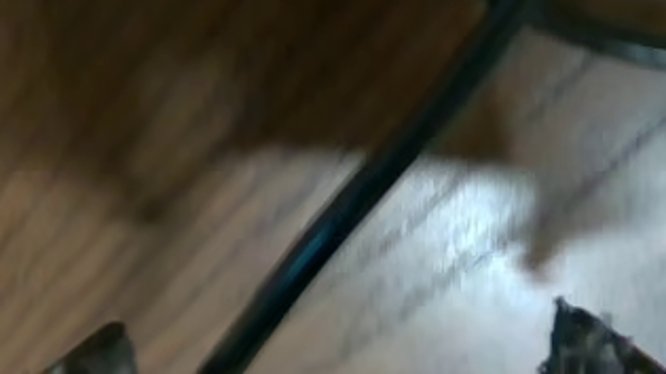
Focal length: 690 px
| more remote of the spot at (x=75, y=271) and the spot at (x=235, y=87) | the spot at (x=75, y=271) |
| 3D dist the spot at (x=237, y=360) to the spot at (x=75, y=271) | 33 millimetres |
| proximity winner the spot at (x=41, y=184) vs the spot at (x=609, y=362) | the spot at (x=609, y=362) |
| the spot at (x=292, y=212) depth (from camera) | 109 millimetres |
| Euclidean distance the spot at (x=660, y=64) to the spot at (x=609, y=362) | 39 millimetres |
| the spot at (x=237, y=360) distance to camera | 125 millimetres |
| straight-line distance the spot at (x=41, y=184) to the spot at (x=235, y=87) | 39 millimetres |
